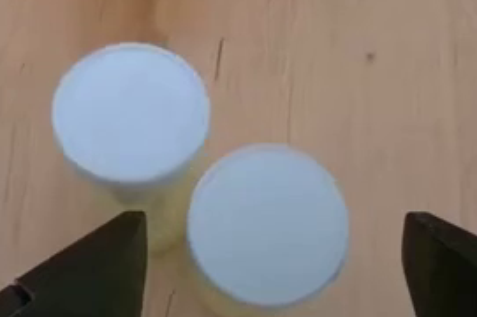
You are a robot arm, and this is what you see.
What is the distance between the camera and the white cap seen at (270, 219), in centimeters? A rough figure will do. Around 9 centimetres.
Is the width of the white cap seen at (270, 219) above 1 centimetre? Yes
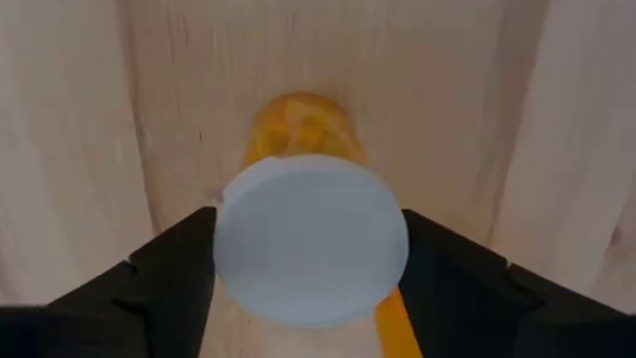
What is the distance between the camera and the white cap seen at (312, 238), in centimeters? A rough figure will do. Around 9 centimetres.
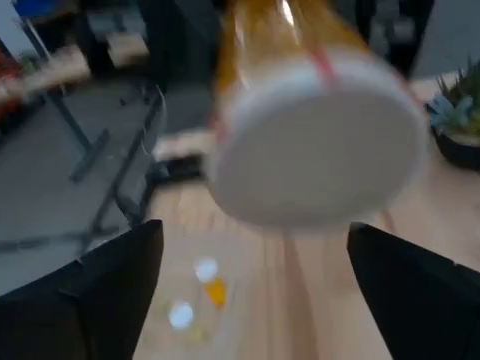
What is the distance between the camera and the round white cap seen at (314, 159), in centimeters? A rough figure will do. Around 6 centimetres.
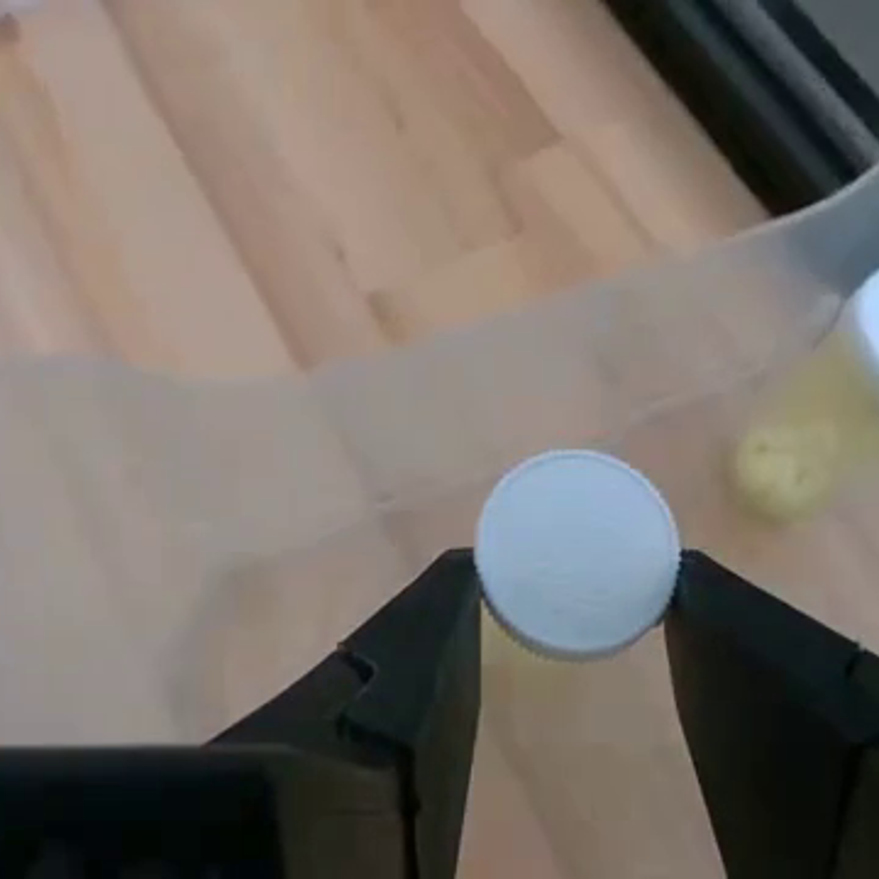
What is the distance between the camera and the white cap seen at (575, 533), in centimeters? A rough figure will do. Around 10 centimetres.
